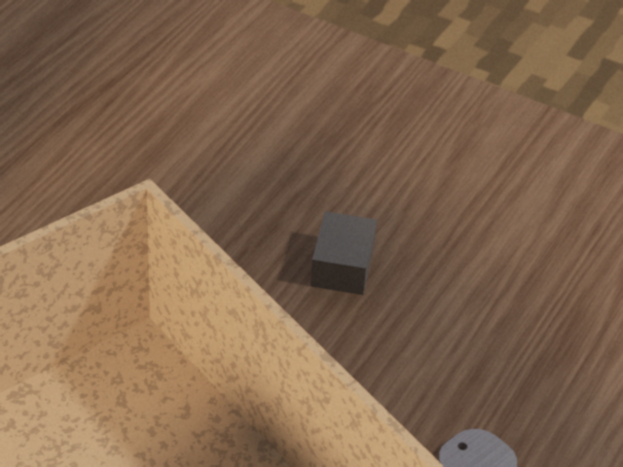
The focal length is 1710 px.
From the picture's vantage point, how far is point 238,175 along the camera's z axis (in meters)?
0.78

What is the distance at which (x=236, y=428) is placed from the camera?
66.4 centimetres

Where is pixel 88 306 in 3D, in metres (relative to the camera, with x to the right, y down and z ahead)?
(-0.088, 0.029, 0.675)

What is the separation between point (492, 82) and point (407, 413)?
1.40 meters

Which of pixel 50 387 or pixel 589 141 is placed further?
pixel 589 141

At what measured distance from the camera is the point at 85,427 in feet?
2.17

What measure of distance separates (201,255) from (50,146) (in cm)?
17.2

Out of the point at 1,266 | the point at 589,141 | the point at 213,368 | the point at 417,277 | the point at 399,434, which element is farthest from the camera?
the point at 589,141

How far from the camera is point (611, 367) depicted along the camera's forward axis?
701mm

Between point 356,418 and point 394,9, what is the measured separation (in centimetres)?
159.0

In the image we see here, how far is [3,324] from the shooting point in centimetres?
64.9

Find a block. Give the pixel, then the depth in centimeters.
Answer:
(344,253), 71.9 centimeters

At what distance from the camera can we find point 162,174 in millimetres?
774

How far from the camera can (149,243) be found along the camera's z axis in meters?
0.67

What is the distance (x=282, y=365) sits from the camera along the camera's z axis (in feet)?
2.04

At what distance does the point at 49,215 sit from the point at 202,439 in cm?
14.6

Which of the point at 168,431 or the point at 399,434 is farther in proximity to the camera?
the point at 168,431

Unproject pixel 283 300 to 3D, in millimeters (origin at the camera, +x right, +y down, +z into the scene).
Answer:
(-12, 28, 720)
